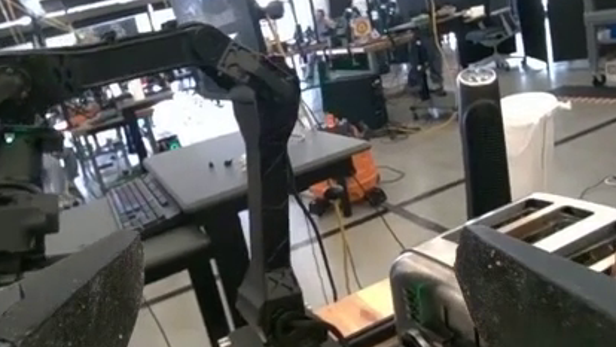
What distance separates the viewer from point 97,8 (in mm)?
4861

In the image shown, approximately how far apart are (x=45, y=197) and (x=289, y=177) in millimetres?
273

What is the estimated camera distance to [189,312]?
247.1cm

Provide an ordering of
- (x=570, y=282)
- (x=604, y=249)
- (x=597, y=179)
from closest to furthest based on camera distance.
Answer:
(x=570, y=282), (x=604, y=249), (x=597, y=179)

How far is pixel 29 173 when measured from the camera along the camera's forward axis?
1.283 feet

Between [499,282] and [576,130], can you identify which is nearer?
[499,282]

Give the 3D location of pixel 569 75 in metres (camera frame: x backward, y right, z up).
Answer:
(-4.983, 2.562, 0.977)

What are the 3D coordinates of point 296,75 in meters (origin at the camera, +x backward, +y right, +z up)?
(-0.530, -0.014, 0.108)

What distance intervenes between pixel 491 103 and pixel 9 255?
4.936ft

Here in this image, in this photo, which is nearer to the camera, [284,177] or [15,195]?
[15,195]

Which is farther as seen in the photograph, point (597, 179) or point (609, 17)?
point (609, 17)

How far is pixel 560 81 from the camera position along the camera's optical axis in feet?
16.252

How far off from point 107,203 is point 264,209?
881 millimetres

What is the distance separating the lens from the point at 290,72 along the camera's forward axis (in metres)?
0.518

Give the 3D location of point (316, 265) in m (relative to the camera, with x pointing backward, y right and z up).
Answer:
(-2.601, 0.034, -0.490)

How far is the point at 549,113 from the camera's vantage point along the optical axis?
2484 mm

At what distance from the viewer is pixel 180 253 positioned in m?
0.977

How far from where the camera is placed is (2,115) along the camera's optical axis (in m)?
0.385

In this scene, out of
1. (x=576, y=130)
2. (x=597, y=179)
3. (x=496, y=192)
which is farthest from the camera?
(x=576, y=130)

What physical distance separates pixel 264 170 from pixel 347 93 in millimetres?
4505

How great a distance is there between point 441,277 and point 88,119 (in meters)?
3.756

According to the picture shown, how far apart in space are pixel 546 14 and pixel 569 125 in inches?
64.81

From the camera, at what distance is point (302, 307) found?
0.582 m
